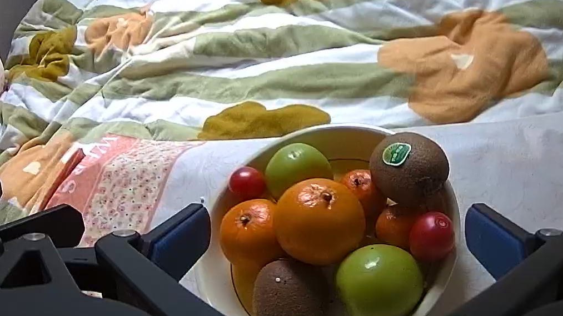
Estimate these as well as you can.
> Does the oval red tomato @ (432, 236) come in narrower than 4 centimetres?
Yes.
> The location of the oval red tomato @ (432, 236): how do I move the sticker @ (394, 153) there, using the camera's left/right, up/down and forward/back? Roughly is fine.
Right by 2 centimetres; down by 5 centimetres; back by 3 centimetres.
